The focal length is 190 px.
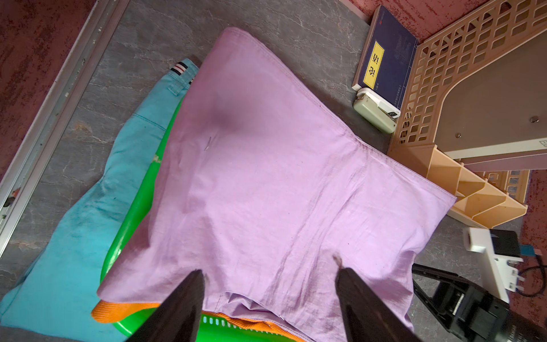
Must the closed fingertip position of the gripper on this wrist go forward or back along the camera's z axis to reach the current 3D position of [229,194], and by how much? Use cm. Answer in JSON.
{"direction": "forward", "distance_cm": 9.8}

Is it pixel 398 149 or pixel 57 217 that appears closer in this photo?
pixel 57 217

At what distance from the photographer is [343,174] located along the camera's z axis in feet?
0.774

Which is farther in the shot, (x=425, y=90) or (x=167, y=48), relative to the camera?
(x=425, y=90)

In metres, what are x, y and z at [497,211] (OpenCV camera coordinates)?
(0.508, 0.088, 0.430)

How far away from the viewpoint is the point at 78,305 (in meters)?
0.230

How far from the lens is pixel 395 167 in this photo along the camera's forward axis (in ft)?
0.816

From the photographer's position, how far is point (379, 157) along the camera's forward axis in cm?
24.2

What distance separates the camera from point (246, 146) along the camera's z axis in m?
0.191

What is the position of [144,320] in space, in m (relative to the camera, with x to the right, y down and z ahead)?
(-0.121, 0.134, 0.181)

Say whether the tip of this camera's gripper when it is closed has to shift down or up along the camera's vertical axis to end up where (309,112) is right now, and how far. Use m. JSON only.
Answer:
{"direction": "up", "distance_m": 0.108}

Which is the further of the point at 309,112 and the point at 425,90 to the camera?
the point at 425,90

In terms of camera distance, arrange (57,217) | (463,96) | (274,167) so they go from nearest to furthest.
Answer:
(274,167)
(57,217)
(463,96)

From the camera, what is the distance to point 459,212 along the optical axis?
43.3 centimetres

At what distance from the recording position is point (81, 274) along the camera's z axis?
23.1 centimetres

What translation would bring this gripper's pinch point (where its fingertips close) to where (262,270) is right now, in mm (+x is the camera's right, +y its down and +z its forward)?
(-11, 61, 129)

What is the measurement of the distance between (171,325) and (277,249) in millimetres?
171

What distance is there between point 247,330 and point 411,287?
23.1cm

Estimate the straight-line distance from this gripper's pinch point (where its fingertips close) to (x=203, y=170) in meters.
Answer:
0.116

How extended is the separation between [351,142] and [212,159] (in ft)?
0.523

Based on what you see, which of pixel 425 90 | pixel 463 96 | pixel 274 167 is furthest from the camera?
pixel 425 90

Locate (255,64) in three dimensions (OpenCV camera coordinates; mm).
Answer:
(-16, -95, 186)

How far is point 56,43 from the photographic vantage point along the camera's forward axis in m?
0.263

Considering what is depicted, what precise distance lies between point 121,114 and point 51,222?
156mm

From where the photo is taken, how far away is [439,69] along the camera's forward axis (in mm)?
382

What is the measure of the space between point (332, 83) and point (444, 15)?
25.8 centimetres

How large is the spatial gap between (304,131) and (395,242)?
206 mm
